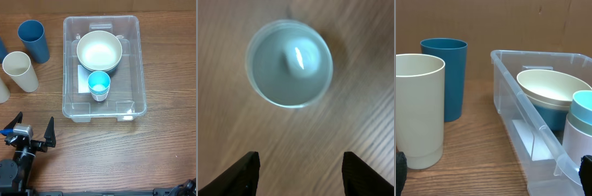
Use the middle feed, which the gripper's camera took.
how far to the small pale cup at [289, 64] from the fingertips
Use cm. about 15.7 centimeters
